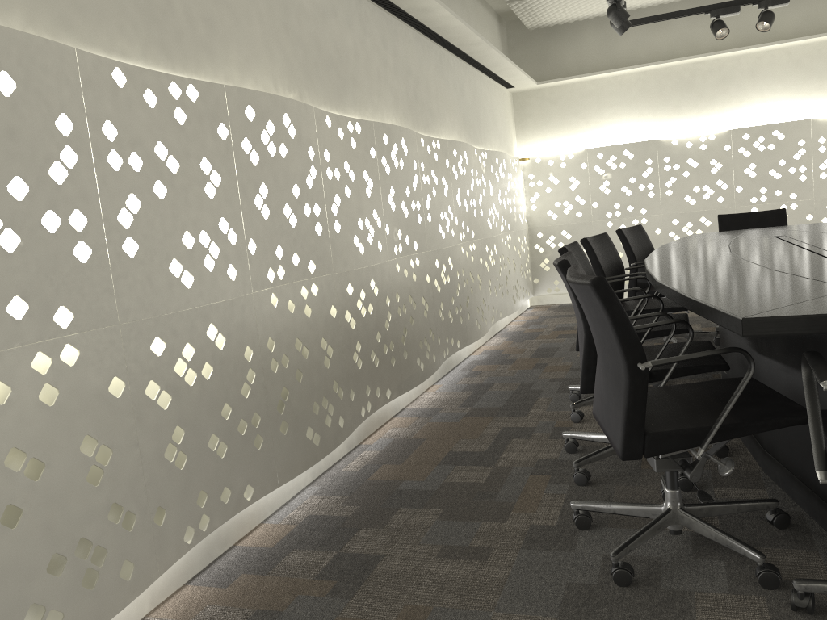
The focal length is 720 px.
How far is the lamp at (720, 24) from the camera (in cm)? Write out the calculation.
Opposite edges: (723, 7), (723, 39)
Physical size: about 20.6 cm
Size in pixels = 39 - 7 = 32 px
Depth = focal length * physical size / size in pixels = 720 * 20.6 / 32 = 463.5 cm
